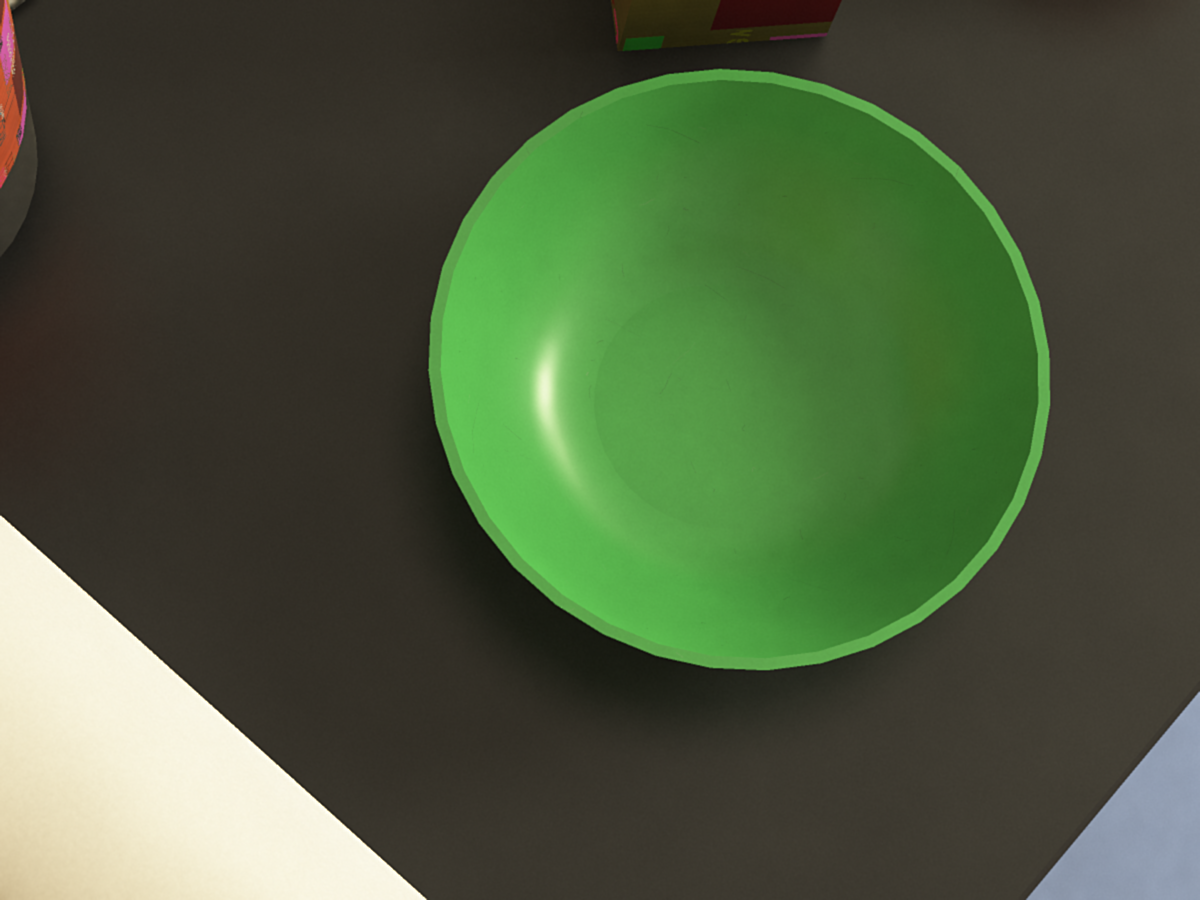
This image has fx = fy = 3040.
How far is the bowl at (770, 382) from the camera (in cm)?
77.2
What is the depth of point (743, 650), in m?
0.759
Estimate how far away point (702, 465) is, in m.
0.805
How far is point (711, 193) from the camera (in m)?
0.815
